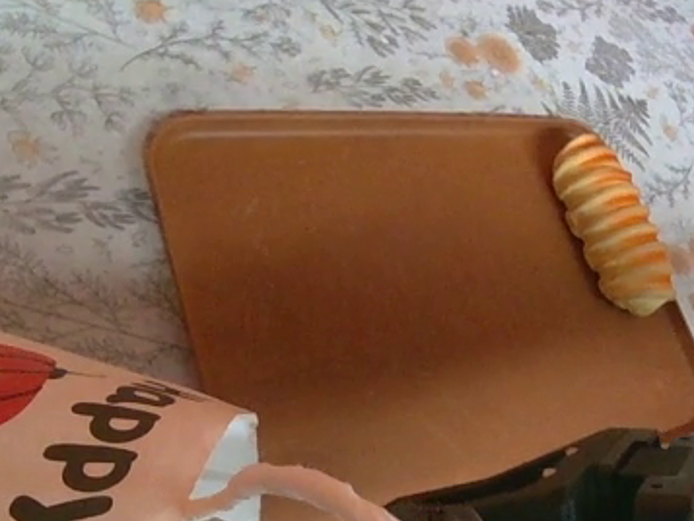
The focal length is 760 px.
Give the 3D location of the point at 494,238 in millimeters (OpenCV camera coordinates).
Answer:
(106, -16, 534)

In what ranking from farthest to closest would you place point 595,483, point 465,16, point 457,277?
point 465,16
point 457,277
point 595,483

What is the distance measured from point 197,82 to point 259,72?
0.150 feet

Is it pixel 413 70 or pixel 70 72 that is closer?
pixel 70 72

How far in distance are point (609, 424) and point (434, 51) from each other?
0.314 m

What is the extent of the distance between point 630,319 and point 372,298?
21.8cm

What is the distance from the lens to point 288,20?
1.796 feet

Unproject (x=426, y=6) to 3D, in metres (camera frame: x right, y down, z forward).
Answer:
(0.066, -0.207, 0.621)

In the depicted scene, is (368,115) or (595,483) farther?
(368,115)

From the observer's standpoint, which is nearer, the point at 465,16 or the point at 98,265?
the point at 98,265

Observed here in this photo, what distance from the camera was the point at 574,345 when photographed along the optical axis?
52.2 cm

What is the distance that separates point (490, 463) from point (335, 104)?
0.263 meters

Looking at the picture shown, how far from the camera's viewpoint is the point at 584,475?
193mm

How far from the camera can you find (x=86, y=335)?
1.290 ft

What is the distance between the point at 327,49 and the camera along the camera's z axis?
0.552 meters

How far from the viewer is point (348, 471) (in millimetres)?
413

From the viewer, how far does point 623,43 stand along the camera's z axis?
2.381ft

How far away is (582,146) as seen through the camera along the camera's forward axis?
1.874 ft

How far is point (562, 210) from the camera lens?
1.892 feet

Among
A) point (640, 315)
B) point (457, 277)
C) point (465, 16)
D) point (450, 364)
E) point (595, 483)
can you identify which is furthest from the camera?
point (465, 16)

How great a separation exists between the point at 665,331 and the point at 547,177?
0.151m

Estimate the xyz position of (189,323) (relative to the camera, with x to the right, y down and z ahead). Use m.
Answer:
(-0.083, 0.034, 0.414)

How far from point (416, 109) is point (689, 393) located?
296mm
